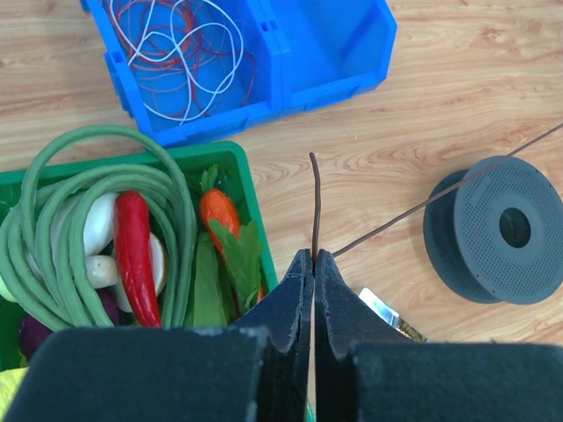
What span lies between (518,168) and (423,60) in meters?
0.220

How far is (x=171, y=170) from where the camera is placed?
377 mm

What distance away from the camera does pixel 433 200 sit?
1.665ft

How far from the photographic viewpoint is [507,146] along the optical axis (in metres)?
0.582

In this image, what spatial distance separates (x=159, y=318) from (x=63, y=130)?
234 mm

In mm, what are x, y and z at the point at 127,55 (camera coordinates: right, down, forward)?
(-175, -177, 450)

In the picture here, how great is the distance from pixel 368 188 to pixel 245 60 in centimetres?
22.1

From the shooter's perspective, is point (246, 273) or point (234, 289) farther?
point (234, 289)

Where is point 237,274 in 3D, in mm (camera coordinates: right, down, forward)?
(-39, 59, 354)

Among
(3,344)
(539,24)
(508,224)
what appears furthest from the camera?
(539,24)

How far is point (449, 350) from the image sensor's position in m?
0.032

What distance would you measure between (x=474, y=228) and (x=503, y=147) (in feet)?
0.694

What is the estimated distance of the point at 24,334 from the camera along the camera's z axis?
1.116ft

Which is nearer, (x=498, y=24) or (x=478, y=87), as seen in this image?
(x=478, y=87)

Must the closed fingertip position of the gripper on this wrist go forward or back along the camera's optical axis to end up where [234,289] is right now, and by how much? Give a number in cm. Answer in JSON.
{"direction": "forward", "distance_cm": 22.6}

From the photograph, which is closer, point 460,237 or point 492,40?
point 460,237

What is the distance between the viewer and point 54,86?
0.436 meters

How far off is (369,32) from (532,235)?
1.108 ft

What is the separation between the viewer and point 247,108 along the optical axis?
0.422 meters

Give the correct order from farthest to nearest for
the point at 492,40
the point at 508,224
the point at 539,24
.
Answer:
the point at 539,24 → the point at 492,40 → the point at 508,224

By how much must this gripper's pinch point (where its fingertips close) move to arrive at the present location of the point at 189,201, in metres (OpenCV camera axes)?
(-0.102, -0.028, 0.237)

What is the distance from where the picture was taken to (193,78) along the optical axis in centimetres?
46.8

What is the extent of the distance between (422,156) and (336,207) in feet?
0.529

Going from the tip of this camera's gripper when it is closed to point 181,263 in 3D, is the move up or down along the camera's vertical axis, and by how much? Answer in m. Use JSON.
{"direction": "down", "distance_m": 0.033}

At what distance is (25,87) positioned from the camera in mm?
429

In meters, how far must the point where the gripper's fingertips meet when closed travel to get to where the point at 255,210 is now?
0.250

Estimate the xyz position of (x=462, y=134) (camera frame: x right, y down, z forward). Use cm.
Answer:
(27.9, -11.9, 56.3)
